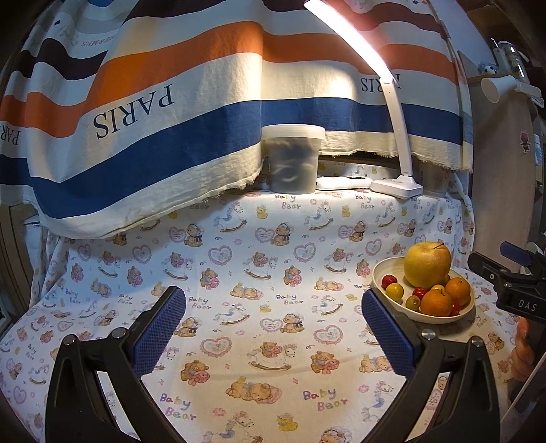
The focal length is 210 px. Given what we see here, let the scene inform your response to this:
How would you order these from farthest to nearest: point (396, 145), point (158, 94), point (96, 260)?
1. point (396, 145)
2. point (96, 260)
3. point (158, 94)

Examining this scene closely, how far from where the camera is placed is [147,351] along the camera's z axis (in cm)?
6.2

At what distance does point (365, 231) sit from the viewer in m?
0.336

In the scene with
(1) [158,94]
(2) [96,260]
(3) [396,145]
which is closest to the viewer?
(1) [158,94]

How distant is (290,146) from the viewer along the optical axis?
0.293 meters

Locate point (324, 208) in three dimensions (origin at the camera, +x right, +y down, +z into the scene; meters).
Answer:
(0.080, -0.029, 0.311)

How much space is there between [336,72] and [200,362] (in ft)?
1.573

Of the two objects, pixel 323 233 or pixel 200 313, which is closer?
pixel 200 313

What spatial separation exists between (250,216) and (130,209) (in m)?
0.170

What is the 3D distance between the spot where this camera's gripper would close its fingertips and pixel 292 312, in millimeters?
159

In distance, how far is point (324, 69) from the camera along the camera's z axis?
292 millimetres

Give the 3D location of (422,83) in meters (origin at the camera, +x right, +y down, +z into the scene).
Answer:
(0.294, -0.281, 0.251)

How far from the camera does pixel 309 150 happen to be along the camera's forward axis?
0.300 meters

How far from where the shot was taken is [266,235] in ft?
1.022

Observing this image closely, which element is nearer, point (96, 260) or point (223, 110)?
point (223, 110)

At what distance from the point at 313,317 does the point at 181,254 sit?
0.215m

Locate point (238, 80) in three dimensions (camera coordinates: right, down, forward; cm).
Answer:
(-4.4, -19.3, 22.3)

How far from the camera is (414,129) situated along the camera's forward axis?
1.008 ft

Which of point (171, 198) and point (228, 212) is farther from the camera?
point (228, 212)

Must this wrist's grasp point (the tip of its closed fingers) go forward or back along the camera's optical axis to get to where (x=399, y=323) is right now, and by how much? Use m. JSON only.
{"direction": "back", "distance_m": 0.063}

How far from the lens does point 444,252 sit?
0.246m

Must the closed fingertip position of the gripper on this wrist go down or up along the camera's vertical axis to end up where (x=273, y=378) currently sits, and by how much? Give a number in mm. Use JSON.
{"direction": "down", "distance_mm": 111}

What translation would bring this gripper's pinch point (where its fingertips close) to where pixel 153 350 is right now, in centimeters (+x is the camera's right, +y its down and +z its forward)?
(-4.9, 1.7, -6.5)

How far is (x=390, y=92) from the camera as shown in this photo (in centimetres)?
26.8

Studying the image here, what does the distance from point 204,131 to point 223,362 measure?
0.885ft

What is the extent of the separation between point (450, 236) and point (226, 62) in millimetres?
551

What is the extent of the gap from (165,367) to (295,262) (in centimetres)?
24.2
